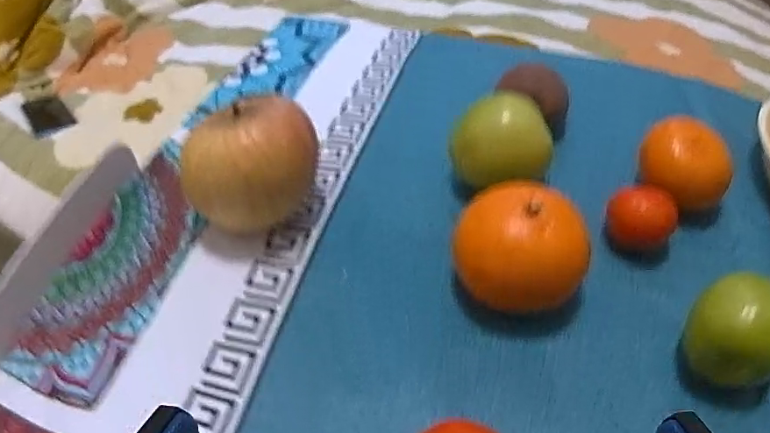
Suppose the image is rotated 180 degrees. Which of the larger orange at pixel <522, 250> or the green apple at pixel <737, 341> would end up nearer the top edge? Format: JSON
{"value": "the green apple"}
If you rotated this photo by 180 degrees, would the green apple be the lower of the two, compared with the larger orange at pixel <522, 250>? Format: JSON
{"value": "no"}
Looking from the camera, where would a wedge on the larger orange at pixel <522, 250> stop it from drifting sideways into the green apple, right or left? Format: JSON
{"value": "right"}
For the shortest reach from an image edge to the green apple, should the arm enter from the left or right edge? Format: JSON
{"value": "right"}
